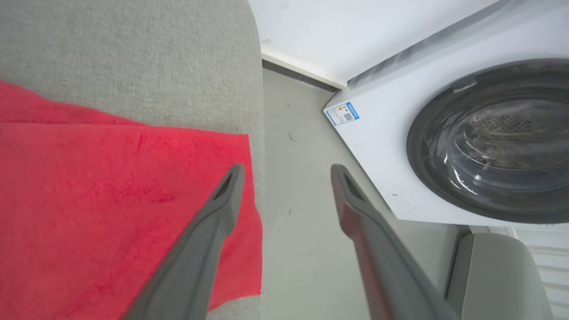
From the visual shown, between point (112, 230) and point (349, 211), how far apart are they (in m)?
0.161

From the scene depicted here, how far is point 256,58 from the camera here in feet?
0.835

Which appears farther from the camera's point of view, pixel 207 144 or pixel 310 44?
pixel 310 44

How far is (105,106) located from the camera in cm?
15.4

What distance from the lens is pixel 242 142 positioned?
0.206m

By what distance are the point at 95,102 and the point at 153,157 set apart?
0.178 ft

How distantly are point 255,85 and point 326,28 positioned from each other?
17.31 inches

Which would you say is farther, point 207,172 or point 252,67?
point 252,67

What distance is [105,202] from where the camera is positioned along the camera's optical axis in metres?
0.149

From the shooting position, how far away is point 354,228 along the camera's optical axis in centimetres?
8.0

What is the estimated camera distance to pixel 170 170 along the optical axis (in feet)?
0.569

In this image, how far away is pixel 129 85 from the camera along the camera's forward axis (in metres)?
0.165

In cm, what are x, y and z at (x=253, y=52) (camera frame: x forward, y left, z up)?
(25.4, 3.7, 12.7)

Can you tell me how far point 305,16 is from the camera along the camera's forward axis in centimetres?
53.2

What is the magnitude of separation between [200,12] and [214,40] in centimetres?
3.0

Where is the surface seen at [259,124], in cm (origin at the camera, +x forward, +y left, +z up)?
(24.1, 2.8, 4.0)
